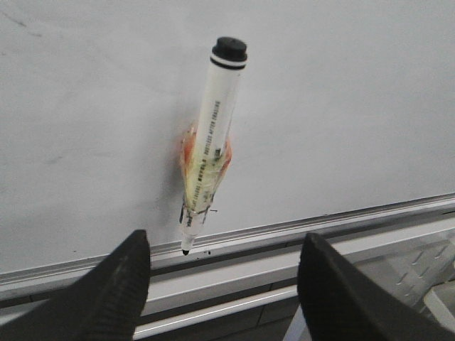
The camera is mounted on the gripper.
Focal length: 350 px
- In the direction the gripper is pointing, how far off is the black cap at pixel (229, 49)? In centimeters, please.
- around 4.6 centimetres
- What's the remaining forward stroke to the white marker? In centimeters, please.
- around 6.3 centimetres
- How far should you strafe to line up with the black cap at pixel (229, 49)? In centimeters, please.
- 0.2 centimetres to the right
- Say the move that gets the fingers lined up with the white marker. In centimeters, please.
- 0.8 centimetres to the left, then 1.0 centimetres up
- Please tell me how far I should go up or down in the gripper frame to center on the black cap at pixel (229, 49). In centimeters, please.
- 6.3 centimetres up
